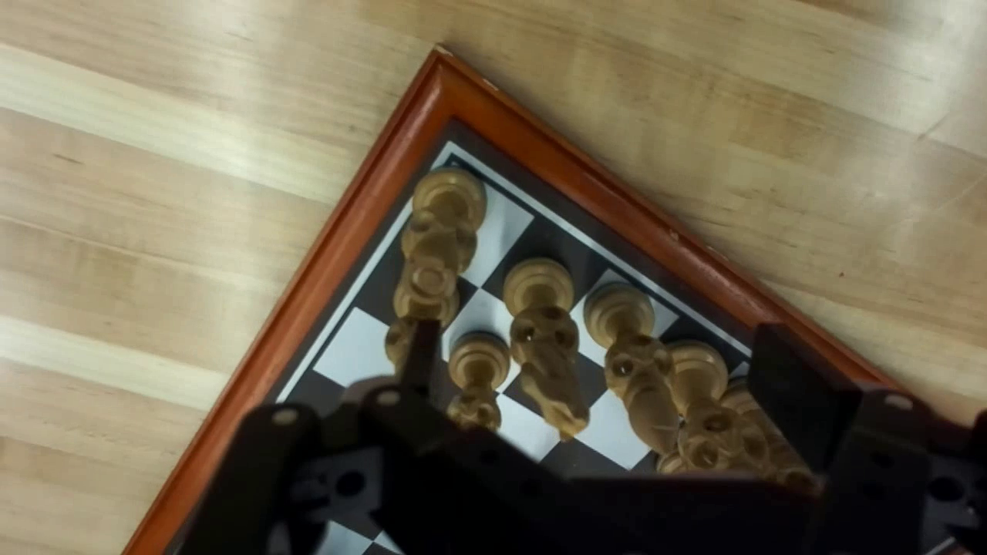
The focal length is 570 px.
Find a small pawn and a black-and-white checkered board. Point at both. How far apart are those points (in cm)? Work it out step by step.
Small pawn: at (481, 355), depth ≈ 24.4 cm
Black-and-white checkered board: at (526, 232), depth ≈ 23.5 cm
Difference across the image ≈ 5.6 cm
Depth difference = 24.4 - 23.5 = 0.9 cm
Distance = √(difference across the image² + depth difference²) = √(5.6² + 0.9²) = 5.7 cm
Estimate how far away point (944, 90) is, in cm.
22.9
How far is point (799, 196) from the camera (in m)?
0.247
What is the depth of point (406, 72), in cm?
22.9
